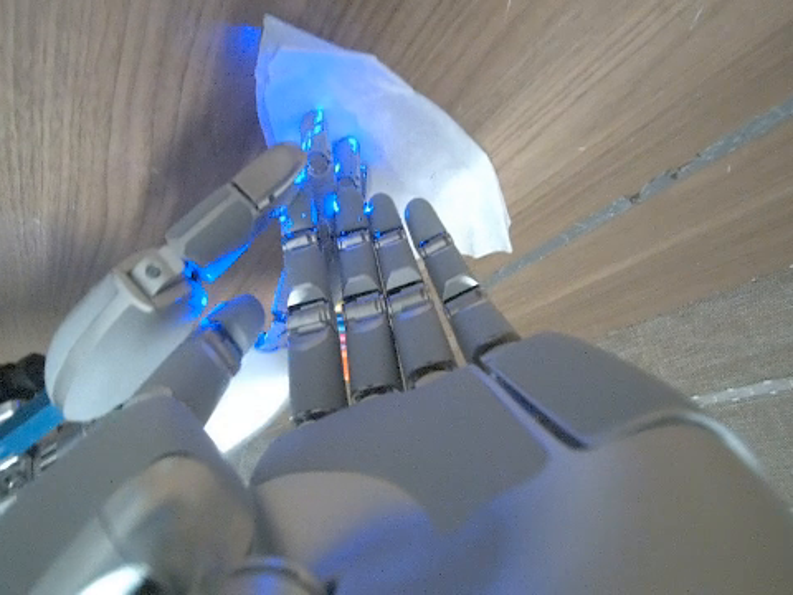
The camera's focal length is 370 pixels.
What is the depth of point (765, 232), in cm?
31.0
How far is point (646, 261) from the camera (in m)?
0.34
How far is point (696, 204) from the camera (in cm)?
27.0
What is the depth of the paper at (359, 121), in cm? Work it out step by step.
True size: about 15.5 cm
Edge pixels: (256, 63), (505, 204)
Apparent size = sqrt((505 - 256)^2 + (204 - 63)^2) = 286 px
Distance from the camera = focal length * true size / apparent size = 370 * 15.5 / 286 = 20.1 cm
